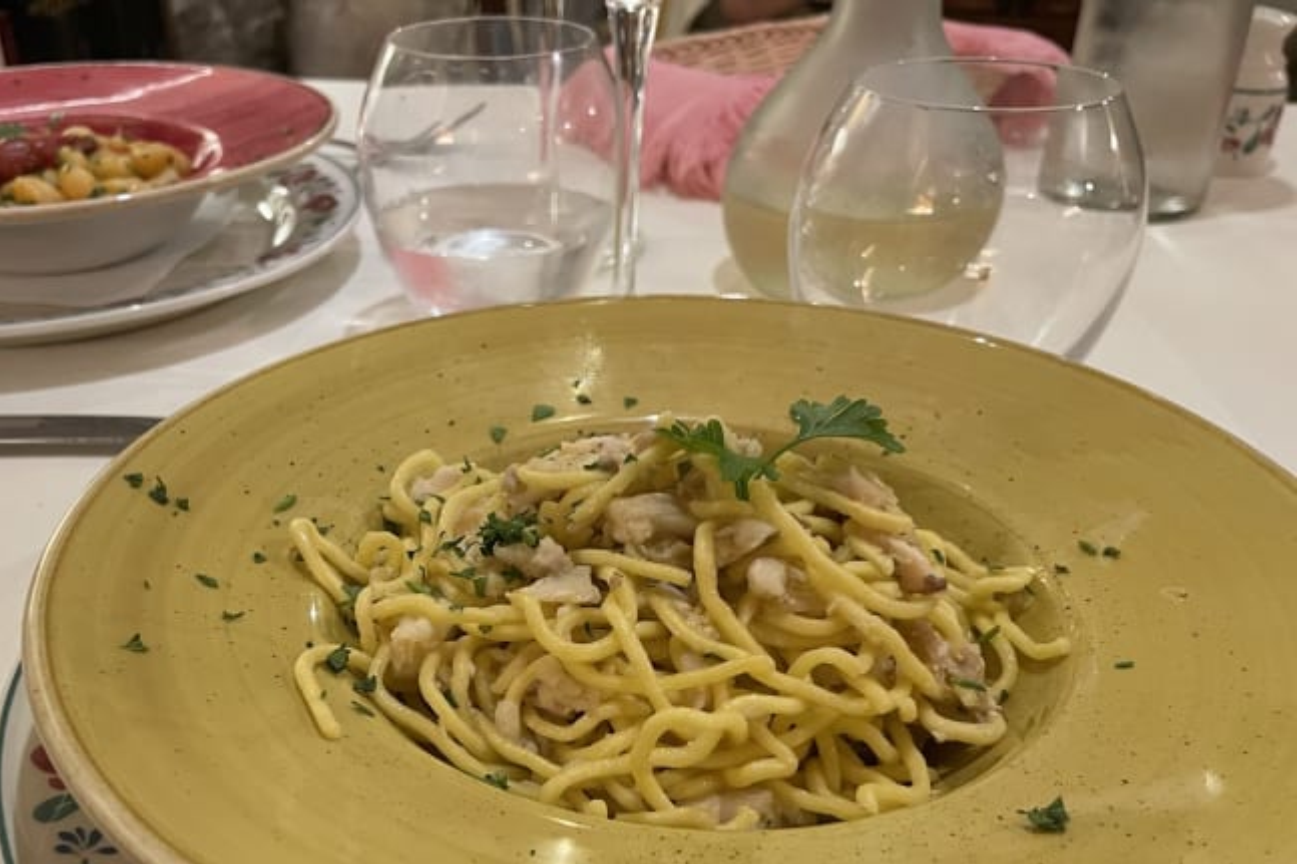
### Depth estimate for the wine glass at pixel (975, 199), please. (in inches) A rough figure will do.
It's 24 inches away.

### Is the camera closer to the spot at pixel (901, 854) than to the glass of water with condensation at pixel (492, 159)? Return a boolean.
true

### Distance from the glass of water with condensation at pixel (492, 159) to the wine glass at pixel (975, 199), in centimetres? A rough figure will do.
About 18 centimetres apart.

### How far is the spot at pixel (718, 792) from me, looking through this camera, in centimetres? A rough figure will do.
46 centimetres.

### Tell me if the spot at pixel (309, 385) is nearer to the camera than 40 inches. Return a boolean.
true

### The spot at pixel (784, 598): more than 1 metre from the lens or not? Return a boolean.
false

